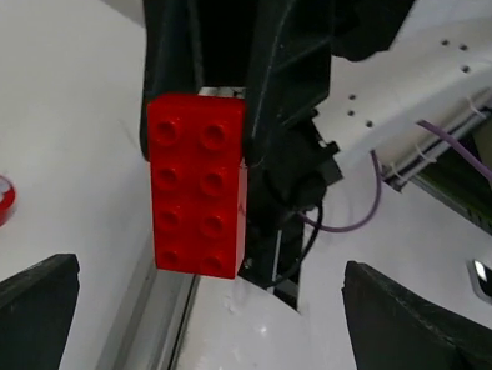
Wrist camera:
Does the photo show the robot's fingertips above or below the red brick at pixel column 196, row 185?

below

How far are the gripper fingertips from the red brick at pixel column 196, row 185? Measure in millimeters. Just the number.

35

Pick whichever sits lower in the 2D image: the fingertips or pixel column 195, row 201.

the fingertips

